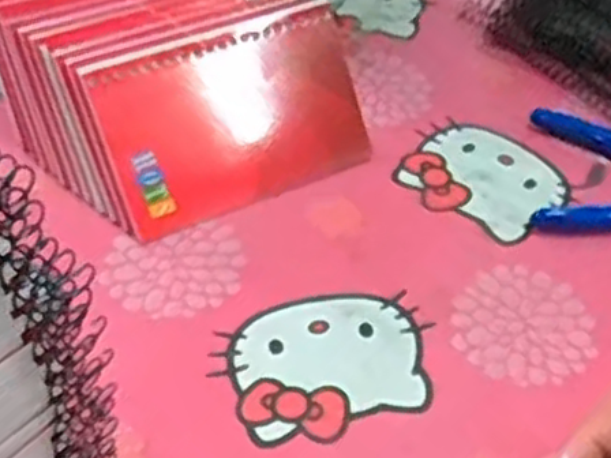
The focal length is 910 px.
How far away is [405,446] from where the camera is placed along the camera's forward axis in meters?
0.357

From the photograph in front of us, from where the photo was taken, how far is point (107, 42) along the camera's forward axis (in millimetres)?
430

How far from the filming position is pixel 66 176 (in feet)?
1.450

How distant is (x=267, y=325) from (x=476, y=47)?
0.804 feet

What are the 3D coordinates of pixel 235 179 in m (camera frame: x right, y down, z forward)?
(-0.034, -0.024, 0.438)

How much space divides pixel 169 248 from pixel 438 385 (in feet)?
0.451

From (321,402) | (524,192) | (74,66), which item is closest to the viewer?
(321,402)

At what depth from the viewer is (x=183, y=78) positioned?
0.432m

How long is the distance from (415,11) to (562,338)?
0.844 feet

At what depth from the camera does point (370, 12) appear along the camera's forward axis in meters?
0.574

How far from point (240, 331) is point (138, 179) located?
8.8 centimetres

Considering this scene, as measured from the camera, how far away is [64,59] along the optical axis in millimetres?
420

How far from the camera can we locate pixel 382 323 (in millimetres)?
399

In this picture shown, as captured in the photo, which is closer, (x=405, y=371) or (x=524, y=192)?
(x=405, y=371)

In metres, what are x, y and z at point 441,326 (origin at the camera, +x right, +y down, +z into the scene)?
(0.060, 0.043, 0.402)

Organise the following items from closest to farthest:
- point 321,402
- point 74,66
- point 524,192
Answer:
point 321,402 → point 74,66 → point 524,192

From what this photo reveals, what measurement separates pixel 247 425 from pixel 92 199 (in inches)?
5.65

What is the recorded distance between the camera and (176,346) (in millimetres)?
382

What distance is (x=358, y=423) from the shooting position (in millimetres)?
362

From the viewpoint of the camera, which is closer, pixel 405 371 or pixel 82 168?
pixel 405 371

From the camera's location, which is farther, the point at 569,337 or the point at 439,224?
the point at 439,224

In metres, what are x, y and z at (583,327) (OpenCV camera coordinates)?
(0.123, 0.044, 0.406)

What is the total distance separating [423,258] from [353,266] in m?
0.035
